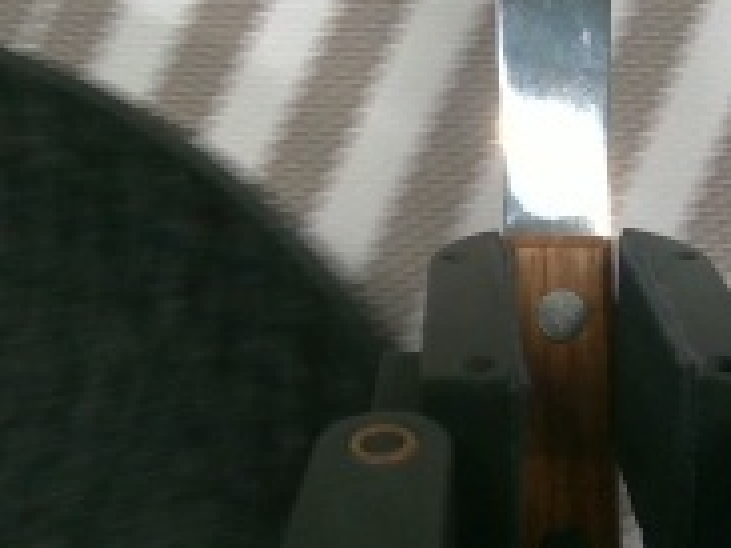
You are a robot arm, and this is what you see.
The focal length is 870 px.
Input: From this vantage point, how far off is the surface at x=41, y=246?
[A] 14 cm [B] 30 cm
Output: [A] 14 cm
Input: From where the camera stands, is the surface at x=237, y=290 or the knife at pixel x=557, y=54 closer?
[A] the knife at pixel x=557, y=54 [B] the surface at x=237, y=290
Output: [A] the knife at pixel x=557, y=54
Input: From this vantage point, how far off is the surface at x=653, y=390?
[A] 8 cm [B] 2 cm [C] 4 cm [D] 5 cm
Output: [A] 8 cm
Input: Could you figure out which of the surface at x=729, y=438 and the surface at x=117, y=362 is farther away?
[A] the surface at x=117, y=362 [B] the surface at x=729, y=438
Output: [A] the surface at x=117, y=362
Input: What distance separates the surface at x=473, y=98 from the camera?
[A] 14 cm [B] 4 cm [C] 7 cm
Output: [A] 14 cm
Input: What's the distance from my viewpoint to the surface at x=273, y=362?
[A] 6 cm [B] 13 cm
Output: [B] 13 cm
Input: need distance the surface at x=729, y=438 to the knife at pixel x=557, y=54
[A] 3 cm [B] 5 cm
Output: [B] 5 cm
